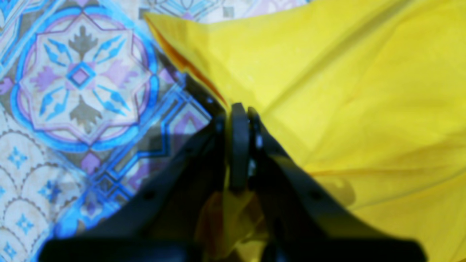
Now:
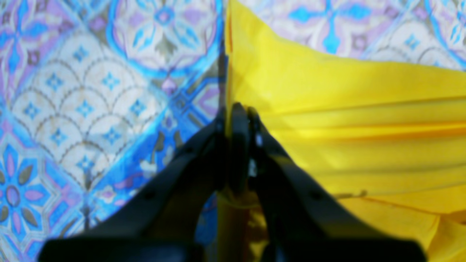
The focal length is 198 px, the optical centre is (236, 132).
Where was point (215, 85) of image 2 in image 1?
[149, 158]
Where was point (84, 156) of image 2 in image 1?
out of view
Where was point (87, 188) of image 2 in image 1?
out of view
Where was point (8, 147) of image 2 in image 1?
out of view
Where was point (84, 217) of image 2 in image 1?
out of view
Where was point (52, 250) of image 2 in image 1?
on the gripper
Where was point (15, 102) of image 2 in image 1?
out of view
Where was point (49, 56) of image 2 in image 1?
out of view
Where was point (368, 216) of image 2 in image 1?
out of view
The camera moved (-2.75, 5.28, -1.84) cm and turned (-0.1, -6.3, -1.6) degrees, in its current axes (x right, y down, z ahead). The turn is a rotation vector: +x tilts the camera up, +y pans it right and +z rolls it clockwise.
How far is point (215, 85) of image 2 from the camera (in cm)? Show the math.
In image 1: (149, 158)
Lens distortion: small
Without the rotation = (149, 158) rotated by (0.1, 6.3, 1.6) degrees = (173, 155)
Parallax in y = 155 - 85 = 70 px
Pixels from centre = 155 - 132 = 23 px
Depth = (focal length * move down - pixels from centre * move ahead) / parallax = (198 * 5.28 - 23 * (-1.84)) / 70 = (1045.44 - (-42.32)) / 70 = 1087.76 / 70 = 15.5 cm
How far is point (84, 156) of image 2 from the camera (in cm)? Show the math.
In image 1: out of view, so can't triangulate
Depth ~ 15.2 cm
